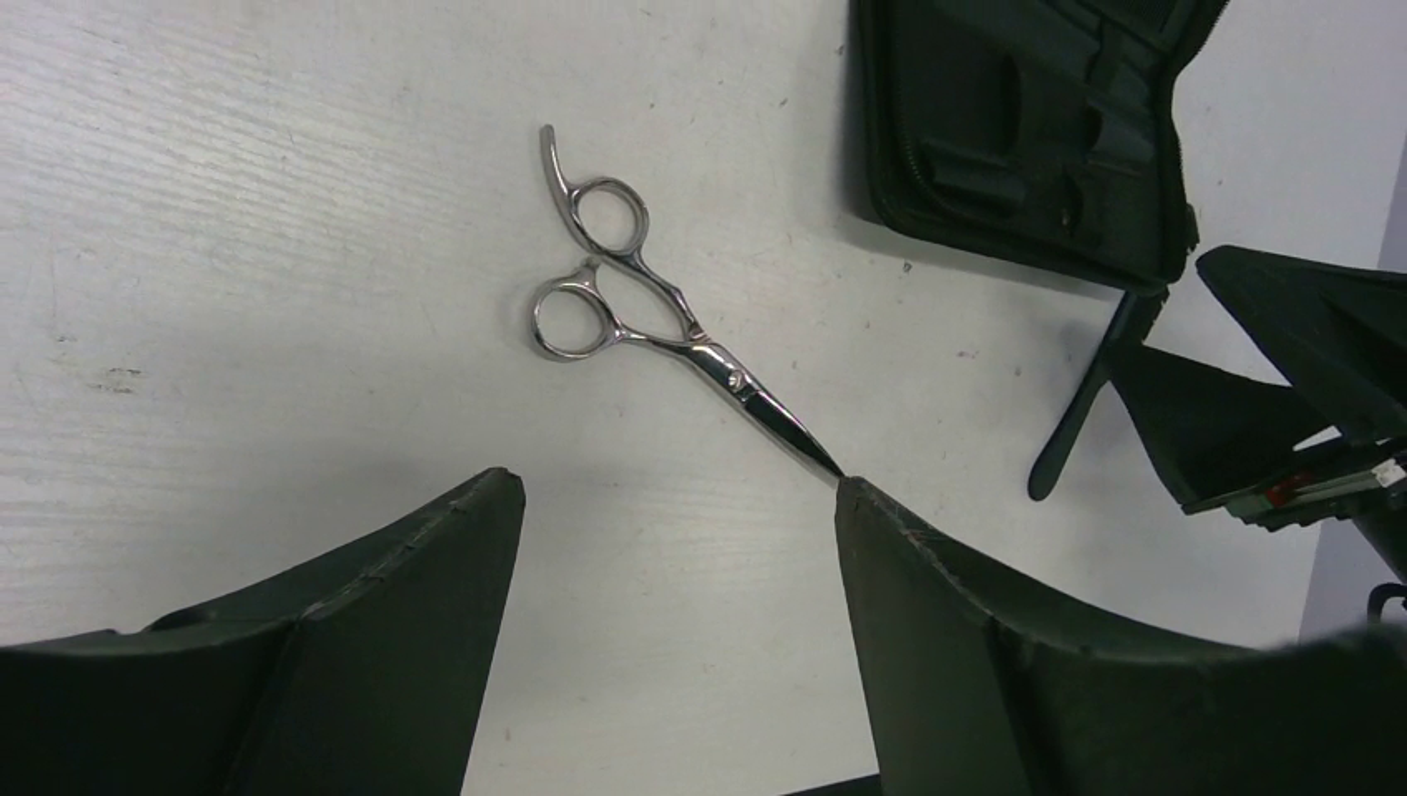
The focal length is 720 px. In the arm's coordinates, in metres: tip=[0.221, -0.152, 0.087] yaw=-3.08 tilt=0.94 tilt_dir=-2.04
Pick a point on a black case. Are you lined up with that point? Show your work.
Black case: at (1022, 153)
Spot straight below the gripper: (533, 436)
Error right in the image ≈ 0.200 m
Error up in the image ≈ 0.104 m
Image right, in the arm's axes = (cos(yaw), sin(yaw)) = (cos(-3.08), sin(-3.08)) = (-0.998, -0.062)
Image up, in the arm's axes = (-sin(yaw), cos(yaw)) = (0.062, -0.998)
Move = error right · image right + error up · image up = 0.200 · (-0.998, -0.062) + 0.104 · (0.062, -0.998) = (-0.193, -0.116) m
Goal = tip + move = (0.221, -0.152) + (-0.193, -0.116) = (0.028, -0.268) m
Distance to move = √((-0.193)² + (-0.116)²) = 0.225 m
Lined up (within 0.02 m)? 0.225 ≥ 0.02, so no
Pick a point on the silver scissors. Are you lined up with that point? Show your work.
Silver scissors: at (696, 349)
Spot straight below the gripper: (533, 436)
Error right in the image ≈ 0.055 m
Error up in the image ≈ 0.026 m
Image right, in the arm's axes = (cos(yaw), sin(yaw)) = (cos(-3.08), sin(-3.08)) = (-0.998, -0.062)
Image up, in the arm's axes = (-sin(yaw), cos(yaw)) = (0.062, -0.998)
Move = error right · image right + error up · image up = 0.055 · (-0.998, -0.062) + 0.026 · (0.062, -0.998) = (-0.053, -0.029) m
Goal = tip + move = (0.221, -0.152) + (-0.053, -0.029) = (0.168, -0.181) m
Distance to move = √((-0.053)² + (-0.029)²) = 0.060 m
Lined up (within 0.02 m)? 0.060 ≥ 0.02, so no
